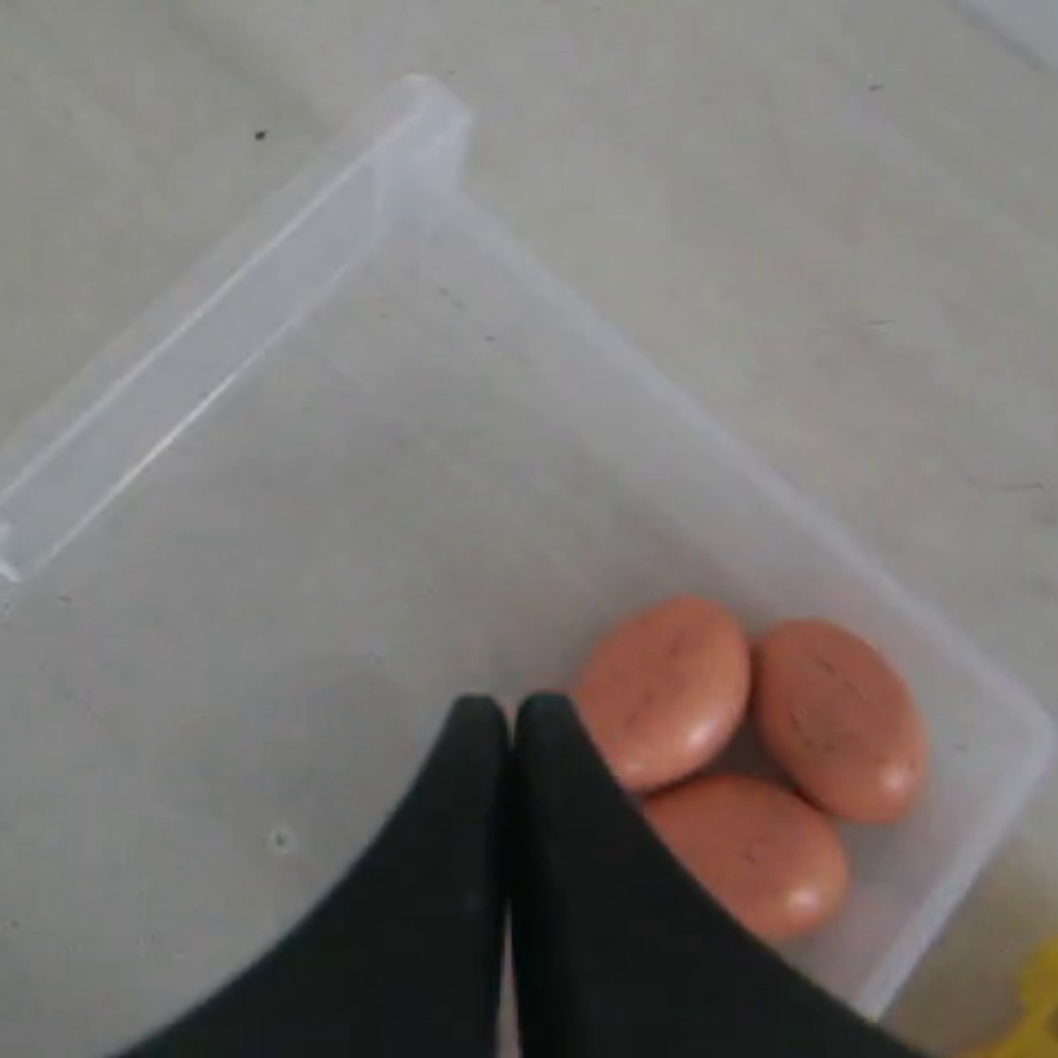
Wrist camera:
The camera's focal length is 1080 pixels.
- To grasp the brown egg @ (840, 721), what opening width is needed?
- 4.0 centimeters
